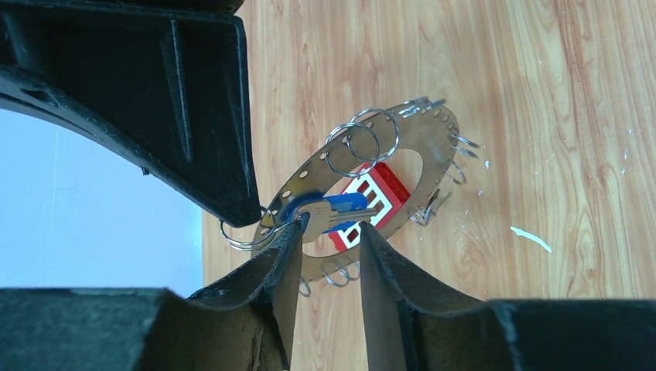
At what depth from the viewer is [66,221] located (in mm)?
545

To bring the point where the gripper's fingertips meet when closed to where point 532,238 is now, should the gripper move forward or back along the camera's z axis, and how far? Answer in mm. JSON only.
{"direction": "forward", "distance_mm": 120}

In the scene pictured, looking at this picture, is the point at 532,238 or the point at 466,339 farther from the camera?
the point at 532,238

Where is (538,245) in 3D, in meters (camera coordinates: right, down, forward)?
(0.163, 0.045, 0.266)

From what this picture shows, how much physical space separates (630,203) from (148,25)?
0.298m

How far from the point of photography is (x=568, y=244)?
25.2 centimetres

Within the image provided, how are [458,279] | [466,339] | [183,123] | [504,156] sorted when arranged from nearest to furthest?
[466,339] < [183,123] < [504,156] < [458,279]

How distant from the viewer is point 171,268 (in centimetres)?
65.0

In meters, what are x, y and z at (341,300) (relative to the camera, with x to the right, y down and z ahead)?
(0.009, 0.136, 0.408)

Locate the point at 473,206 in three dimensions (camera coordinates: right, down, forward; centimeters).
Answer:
(12.7, 1.6, 30.4)

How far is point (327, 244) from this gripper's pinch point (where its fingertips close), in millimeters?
286

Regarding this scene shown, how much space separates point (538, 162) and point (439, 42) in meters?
0.155

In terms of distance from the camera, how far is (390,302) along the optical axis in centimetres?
7.6

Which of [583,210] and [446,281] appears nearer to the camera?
[583,210]

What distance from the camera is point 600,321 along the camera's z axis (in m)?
0.033

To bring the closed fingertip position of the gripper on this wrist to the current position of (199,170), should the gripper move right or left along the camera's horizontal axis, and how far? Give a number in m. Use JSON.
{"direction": "left", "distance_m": 0.049}

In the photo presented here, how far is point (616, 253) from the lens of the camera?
23.2 cm

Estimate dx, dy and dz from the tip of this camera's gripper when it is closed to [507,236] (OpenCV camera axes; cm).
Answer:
(14.8, 2.3, 13.3)

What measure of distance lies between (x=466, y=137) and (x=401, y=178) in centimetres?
7.8

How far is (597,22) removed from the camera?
24.7 centimetres

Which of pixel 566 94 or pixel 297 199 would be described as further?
pixel 566 94

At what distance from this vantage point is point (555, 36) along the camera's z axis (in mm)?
265

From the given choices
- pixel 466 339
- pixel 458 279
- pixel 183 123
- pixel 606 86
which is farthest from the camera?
pixel 458 279

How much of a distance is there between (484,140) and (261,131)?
359mm

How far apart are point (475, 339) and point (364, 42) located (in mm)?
414

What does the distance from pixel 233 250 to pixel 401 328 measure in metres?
0.567

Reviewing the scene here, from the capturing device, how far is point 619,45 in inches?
9.34
